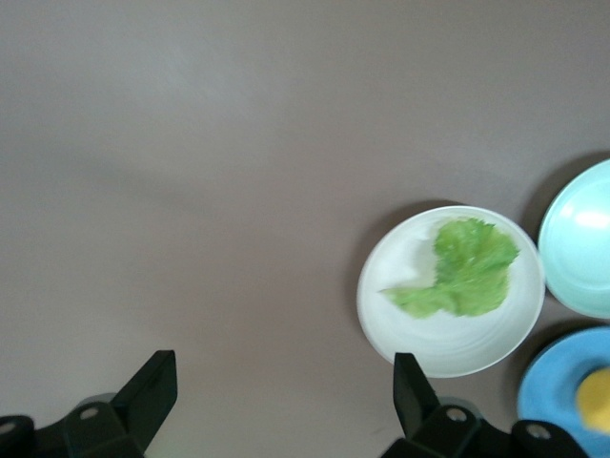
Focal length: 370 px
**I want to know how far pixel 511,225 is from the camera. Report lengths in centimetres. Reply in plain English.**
In camera coordinates, pixel 511,225 has a depth of 43.4 cm.

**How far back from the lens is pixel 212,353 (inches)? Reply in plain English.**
Pixel 212,353 has a depth from the camera of 20.3 in.

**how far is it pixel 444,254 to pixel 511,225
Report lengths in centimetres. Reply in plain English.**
As the crow flies, pixel 444,254 to pixel 511,225 is 8.2 cm.

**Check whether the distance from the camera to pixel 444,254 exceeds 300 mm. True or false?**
true

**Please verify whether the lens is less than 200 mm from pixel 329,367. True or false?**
false

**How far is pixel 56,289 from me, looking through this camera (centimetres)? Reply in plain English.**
Pixel 56,289 sits 49.9 cm from the camera.

